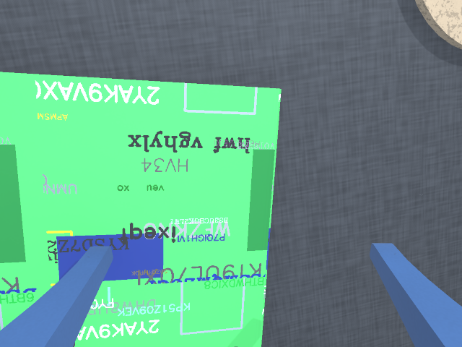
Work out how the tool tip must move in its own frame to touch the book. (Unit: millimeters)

The move is 36 mm to the left, 14 mm up and 10 mm forward.

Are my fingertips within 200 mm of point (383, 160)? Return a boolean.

True

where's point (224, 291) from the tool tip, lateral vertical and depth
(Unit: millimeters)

6 mm to the left, 27 mm down and 8 mm forward to get there.

